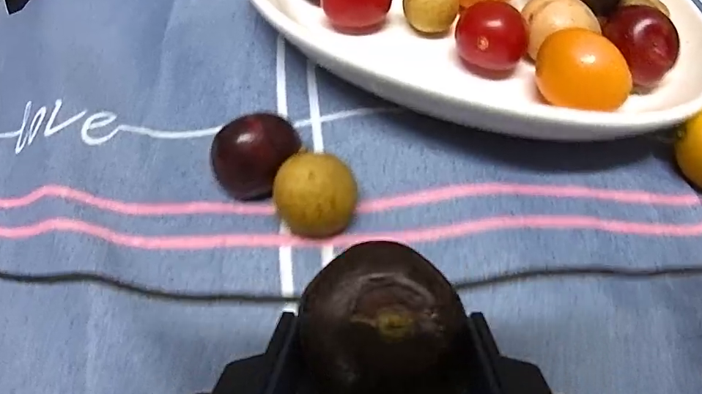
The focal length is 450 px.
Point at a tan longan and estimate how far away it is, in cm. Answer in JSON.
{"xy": [315, 194], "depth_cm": 12.9}
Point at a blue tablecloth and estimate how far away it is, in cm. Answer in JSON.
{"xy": [15, 329], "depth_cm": 11.4}
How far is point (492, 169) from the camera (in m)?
0.159
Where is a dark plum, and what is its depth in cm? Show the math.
Location: (254, 154)
Edges: (225, 192), (276, 113)
Apparent size = sqrt((276 - 225)**2 + (192 - 113)**2) = 94 px
Physical size ~ 3.1 cm
Distance from the camera = focal length * physical size / apparent size = 450 * 3.1 / 94 = 14.8 cm
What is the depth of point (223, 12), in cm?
20.4
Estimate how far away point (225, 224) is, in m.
0.144
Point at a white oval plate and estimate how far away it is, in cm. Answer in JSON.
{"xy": [454, 102], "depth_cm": 13.4}
